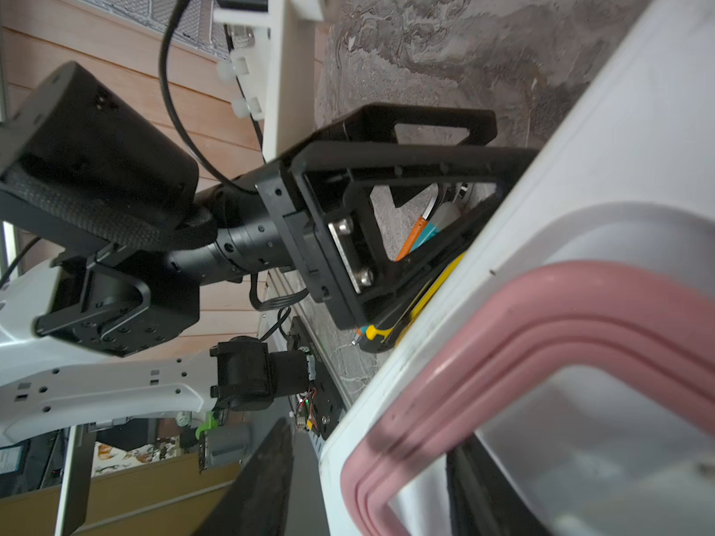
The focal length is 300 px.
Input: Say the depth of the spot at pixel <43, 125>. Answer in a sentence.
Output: Measured from the camera, the spot at pixel <43, 125> is 4.2 inches away.
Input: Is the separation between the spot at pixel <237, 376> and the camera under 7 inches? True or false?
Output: False.
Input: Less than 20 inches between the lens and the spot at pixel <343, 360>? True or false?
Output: True.
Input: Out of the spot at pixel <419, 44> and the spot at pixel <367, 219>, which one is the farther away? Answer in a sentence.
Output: When the spot at pixel <419, 44> and the spot at pixel <367, 219> are compared by camera distance, the farther is the spot at pixel <419, 44>.
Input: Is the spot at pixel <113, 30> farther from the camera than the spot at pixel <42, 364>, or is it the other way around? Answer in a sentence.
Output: Between the spot at pixel <113, 30> and the spot at pixel <42, 364>, the one lying at greater depth is the spot at pixel <113, 30>.
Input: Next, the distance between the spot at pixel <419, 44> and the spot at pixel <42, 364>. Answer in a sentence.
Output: Between the spot at pixel <419, 44> and the spot at pixel <42, 364>, the distance is 16.0 inches.
